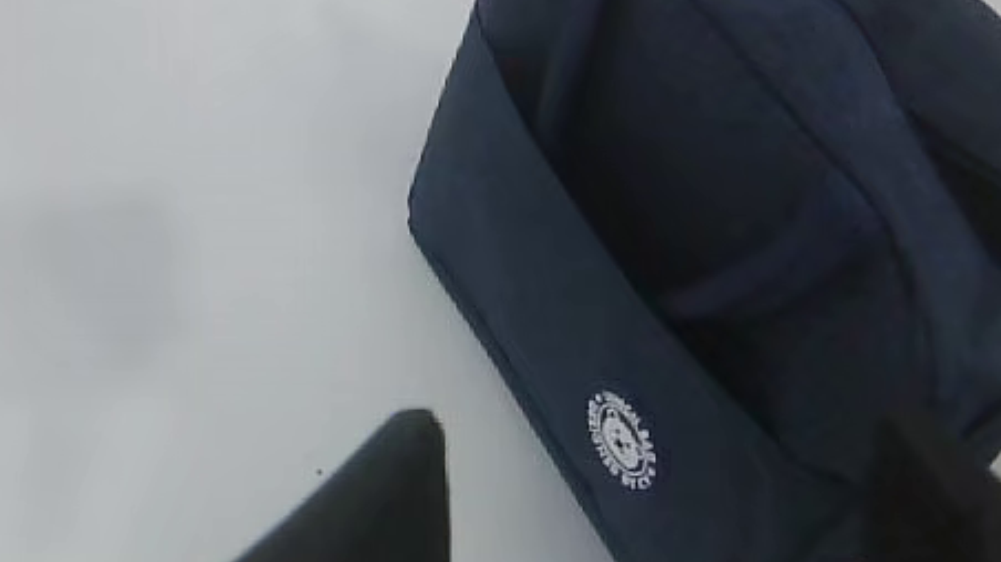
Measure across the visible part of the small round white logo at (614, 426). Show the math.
True size: about 3.4 cm
Endpoints: (598, 393), (645, 488)
Size in pixels = sqrt((645 - 598)^2 + (488 - 393)^2) = 106 px
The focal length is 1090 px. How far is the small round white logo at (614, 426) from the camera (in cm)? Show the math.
Depth = focal length * true size / size in pixels = 1090 * 3.4 / 106 = 35.0 cm
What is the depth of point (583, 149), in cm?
32.8
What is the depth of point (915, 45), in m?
0.323
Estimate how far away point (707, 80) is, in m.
0.280
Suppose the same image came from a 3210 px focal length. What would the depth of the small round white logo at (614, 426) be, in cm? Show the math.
Depth = focal length * true size / size in pixels = 3210 * 3.4 / 106 = 103.0 cm
